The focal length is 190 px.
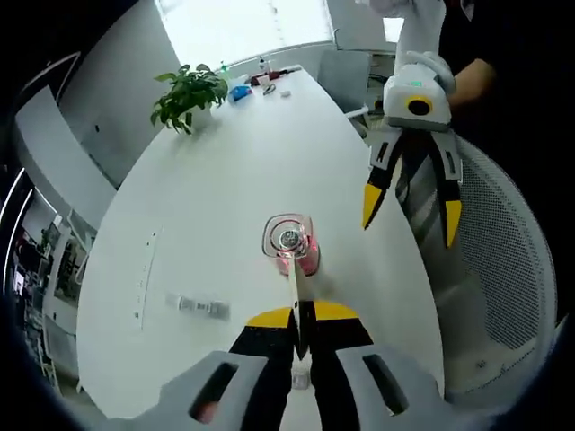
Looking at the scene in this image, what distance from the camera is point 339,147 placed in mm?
452

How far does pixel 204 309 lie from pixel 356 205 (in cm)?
32.4

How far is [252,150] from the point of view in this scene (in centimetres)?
53.3

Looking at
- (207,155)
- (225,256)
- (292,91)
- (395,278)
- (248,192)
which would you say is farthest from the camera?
(292,91)

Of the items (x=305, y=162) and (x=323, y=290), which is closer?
(x=323, y=290)

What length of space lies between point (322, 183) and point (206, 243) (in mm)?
277

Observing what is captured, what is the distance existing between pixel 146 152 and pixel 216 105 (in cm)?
54.1

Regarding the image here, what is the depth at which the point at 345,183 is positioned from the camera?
1.242 ft

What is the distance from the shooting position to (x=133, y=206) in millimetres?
557

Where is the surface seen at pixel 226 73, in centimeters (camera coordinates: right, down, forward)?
(-47.3, -104.9, 105.4)

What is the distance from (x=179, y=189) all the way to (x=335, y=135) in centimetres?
49.7

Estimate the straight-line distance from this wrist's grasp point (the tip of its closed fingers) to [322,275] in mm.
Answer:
172

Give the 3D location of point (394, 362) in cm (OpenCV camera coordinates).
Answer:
(3.6, 5.1, 4.4)

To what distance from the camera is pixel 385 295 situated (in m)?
0.239

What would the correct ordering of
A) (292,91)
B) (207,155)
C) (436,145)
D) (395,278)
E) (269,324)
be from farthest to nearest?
(292,91), (207,155), (395,278), (436,145), (269,324)

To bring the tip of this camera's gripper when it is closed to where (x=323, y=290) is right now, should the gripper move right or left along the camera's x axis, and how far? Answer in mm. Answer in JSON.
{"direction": "right", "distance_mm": 52}

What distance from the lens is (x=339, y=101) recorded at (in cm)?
103.7

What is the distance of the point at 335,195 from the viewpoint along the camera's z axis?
1.204 ft

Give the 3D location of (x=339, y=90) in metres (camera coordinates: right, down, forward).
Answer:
(0.311, -0.807, 1.007)

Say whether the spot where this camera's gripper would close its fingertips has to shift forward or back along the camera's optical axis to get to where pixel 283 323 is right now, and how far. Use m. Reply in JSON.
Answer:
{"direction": "back", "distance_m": 0.043}

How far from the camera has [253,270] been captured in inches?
12.30

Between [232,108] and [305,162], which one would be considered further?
[232,108]

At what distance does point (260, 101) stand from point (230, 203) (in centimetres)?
65.5

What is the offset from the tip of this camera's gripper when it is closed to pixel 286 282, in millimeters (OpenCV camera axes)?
(-5, 56, 165)

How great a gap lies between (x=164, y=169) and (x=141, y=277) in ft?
1.557

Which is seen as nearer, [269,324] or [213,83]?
[269,324]

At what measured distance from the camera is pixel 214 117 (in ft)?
2.770
